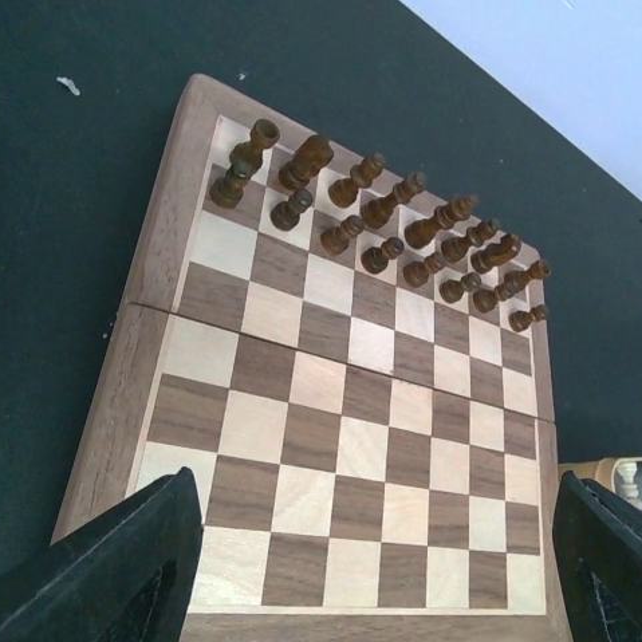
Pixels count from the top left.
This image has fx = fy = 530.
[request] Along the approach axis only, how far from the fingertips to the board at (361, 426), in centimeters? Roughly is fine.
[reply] 16 centimeters along the approach axis.
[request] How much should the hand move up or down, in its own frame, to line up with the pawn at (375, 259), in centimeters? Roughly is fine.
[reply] For the arm to point straight at the pawn at (375, 259), its up/down shift in the end effector's frame is 3 centimeters down.
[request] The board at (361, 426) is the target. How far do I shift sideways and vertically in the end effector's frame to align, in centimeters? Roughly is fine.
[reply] Move 1 centimeter to the left and 10 centimeters down.
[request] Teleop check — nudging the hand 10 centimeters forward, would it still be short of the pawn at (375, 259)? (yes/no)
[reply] Yes
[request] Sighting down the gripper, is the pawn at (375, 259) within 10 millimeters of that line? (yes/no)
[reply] No
